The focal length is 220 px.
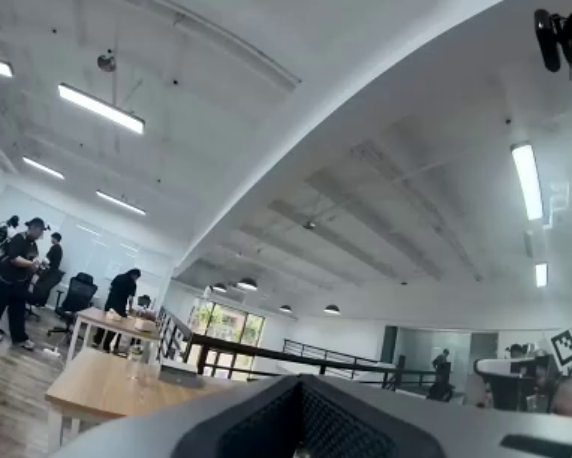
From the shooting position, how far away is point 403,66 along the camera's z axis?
0.697 metres

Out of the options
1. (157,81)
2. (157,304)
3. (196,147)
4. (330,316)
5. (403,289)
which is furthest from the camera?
(330,316)

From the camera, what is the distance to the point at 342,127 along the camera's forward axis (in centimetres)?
104.4

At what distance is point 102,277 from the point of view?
464.6 cm

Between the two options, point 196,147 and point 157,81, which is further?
point 196,147

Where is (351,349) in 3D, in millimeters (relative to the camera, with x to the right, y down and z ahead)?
(1995, 3669, 6122)

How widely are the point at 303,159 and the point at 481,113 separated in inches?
80.46

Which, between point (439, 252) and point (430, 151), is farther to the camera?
point (439, 252)

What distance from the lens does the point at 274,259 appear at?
7380 mm

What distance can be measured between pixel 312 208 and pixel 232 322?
4708mm

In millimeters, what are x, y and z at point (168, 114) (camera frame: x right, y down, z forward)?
(-1774, -1775, 3124)

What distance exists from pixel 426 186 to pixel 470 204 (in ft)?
2.661

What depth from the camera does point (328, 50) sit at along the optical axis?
1.712 metres

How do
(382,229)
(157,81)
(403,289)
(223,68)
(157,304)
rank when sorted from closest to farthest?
1. (223,68)
2. (157,81)
3. (382,229)
4. (157,304)
5. (403,289)

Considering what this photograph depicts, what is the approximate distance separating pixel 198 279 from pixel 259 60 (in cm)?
725.7

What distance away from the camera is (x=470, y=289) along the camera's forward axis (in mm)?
4794

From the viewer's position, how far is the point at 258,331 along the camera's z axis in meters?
7.161

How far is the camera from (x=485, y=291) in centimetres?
448.1

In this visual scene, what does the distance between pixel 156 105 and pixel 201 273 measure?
605.5 cm

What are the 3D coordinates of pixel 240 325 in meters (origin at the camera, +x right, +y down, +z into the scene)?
(-1.527, 3.142, 6.898)

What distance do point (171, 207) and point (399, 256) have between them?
20.813ft

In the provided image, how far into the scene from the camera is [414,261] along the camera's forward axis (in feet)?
15.589
